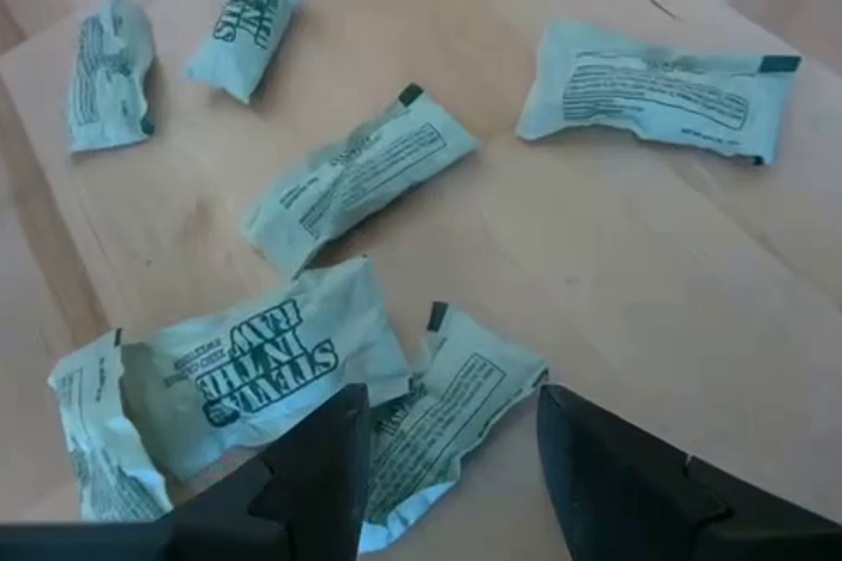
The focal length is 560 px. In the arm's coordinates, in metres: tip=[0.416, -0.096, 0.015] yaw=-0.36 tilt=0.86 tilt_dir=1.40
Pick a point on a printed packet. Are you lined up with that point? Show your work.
Printed packet: at (254, 370)
Spot straight below the gripper: (456, 409)
Gap right in the image: about -0.040 m
Gap up in the image: about 0.007 m
Image right, in the arm's axes = (cos(yaw), sin(yaw)) = (cos(-0.36), sin(-0.36)) = (0.936, -0.352)
Image up, in the arm's axes = (-sin(yaw), cos(yaw)) = (0.352, 0.936)
Move = gap right * image right + gap up * image up = -0.040 * (0.936, -0.352) + 0.007 * (0.352, 0.936) = (-0.035, 0.021) m
New position = tip + move = (0.416, -0.096) + (-0.035, 0.021) = (0.381, -0.075) m
Length of the move = sqrt((-0.035)^2 + 0.021^2) = 0.041 m
Lined up (within 0.02 m)? 0.041 >= 0.02, so no
